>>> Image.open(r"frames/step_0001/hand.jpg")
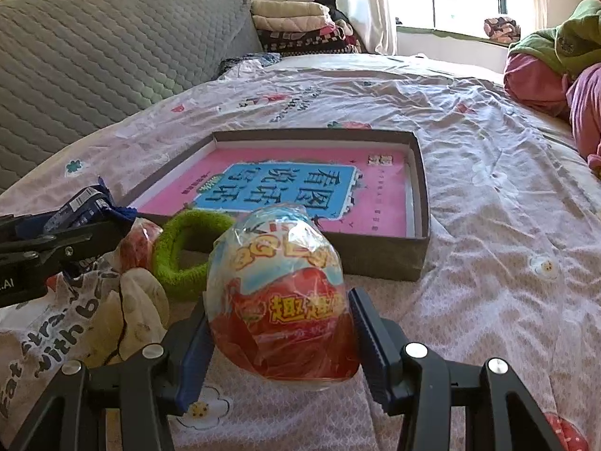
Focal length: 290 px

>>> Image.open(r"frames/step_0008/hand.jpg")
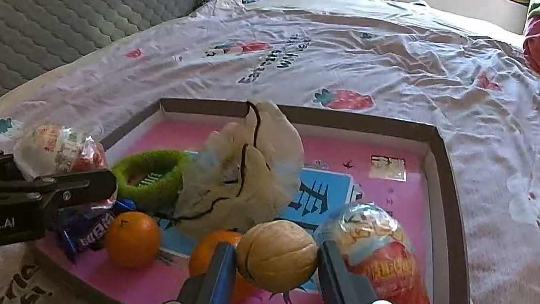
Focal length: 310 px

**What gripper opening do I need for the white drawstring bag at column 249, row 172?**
0.096 m

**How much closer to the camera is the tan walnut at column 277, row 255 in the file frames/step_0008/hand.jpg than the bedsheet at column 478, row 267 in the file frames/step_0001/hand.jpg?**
0.079 m

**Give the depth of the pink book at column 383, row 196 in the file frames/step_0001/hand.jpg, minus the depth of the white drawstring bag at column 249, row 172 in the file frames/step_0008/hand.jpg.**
0.088 m

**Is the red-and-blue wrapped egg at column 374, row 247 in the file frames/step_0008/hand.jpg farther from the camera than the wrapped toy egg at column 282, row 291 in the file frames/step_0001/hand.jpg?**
Yes

